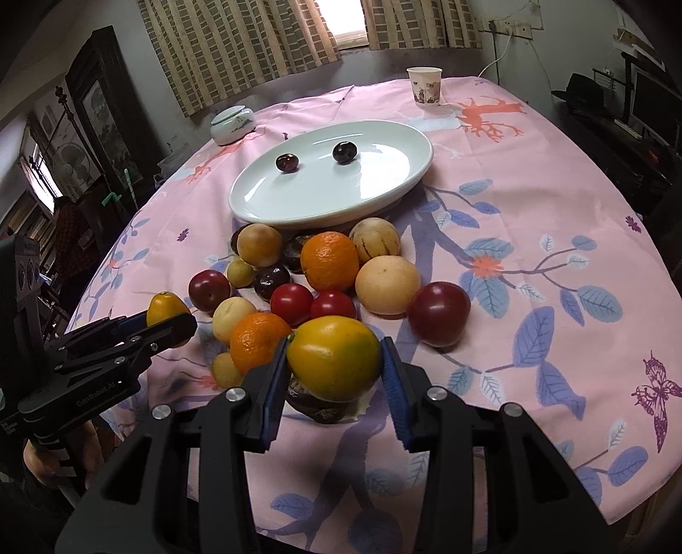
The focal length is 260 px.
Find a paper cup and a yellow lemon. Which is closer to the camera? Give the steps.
Paper cup: at (425, 79), depth ≈ 38.0 cm
Yellow lemon: at (332, 354), depth ≈ 10.0 cm
Compare the depths: 10.0 < 38.0
Answer: yellow lemon
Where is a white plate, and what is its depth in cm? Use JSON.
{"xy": [327, 193], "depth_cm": 29.2}
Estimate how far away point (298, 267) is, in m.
0.22
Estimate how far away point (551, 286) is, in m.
0.15
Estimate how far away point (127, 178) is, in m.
1.28
